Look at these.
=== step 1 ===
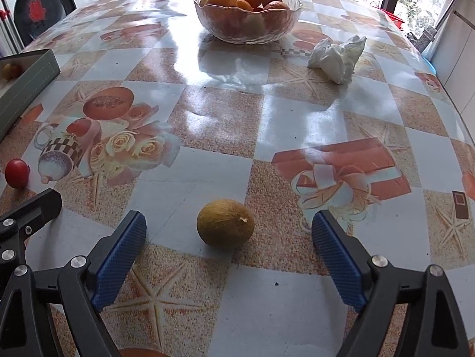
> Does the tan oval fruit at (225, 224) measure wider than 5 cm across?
No.
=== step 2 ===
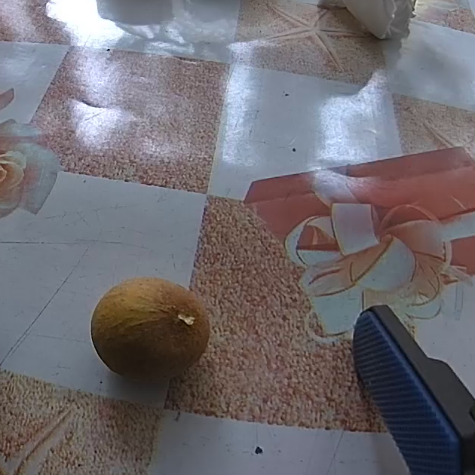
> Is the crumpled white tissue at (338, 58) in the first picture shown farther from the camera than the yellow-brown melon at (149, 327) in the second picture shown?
Yes.
